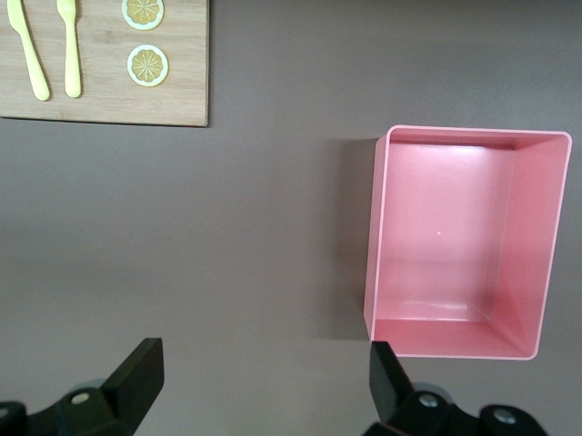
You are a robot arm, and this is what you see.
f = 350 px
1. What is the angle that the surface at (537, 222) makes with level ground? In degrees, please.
approximately 89°
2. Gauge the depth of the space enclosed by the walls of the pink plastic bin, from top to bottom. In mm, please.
approximately 96mm
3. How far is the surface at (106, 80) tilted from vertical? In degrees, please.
approximately 89°
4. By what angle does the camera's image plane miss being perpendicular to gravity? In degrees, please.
approximately 10°
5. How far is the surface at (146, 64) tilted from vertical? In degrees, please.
approximately 88°
